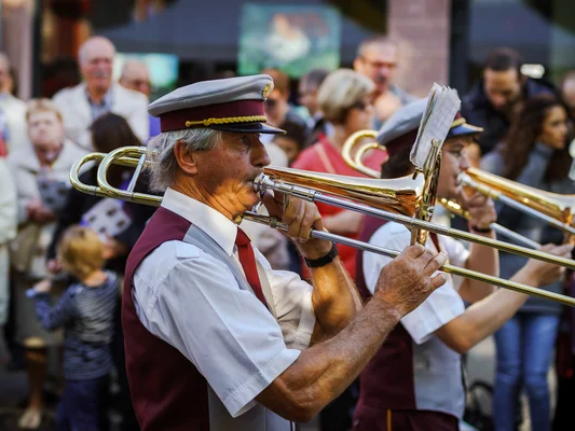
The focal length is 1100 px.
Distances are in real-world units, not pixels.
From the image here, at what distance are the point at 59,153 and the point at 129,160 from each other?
151 inches

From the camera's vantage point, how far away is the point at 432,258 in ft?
9.68

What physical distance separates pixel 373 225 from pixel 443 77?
5616 millimetres

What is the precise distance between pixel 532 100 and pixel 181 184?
4035mm

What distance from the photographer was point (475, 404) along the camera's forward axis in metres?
6.73

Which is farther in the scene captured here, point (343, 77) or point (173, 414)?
point (343, 77)

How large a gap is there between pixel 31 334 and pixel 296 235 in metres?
4.29

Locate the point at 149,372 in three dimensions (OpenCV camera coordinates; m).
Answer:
(-0.36, 0.41, 2.86)

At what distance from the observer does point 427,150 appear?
3073 millimetres

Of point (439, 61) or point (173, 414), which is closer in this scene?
point (173, 414)

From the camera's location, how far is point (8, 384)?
8091 millimetres

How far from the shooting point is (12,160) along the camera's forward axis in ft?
23.8

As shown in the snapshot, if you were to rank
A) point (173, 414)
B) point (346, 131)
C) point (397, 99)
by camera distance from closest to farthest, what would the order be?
point (173, 414) → point (346, 131) → point (397, 99)

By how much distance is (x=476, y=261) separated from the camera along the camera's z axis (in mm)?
4302

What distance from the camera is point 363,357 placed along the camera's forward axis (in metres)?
2.77

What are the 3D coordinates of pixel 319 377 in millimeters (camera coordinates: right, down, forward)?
(80, 403, 2729)

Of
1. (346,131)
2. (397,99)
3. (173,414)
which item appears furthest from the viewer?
(397,99)

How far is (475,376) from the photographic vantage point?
7994 mm

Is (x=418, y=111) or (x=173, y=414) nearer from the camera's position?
(x=173, y=414)

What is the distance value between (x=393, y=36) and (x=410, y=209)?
6627mm

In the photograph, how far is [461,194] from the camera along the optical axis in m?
4.23

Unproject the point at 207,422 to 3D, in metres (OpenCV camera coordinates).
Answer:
(-0.21, 0.53, 2.82)

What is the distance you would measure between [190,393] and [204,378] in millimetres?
53
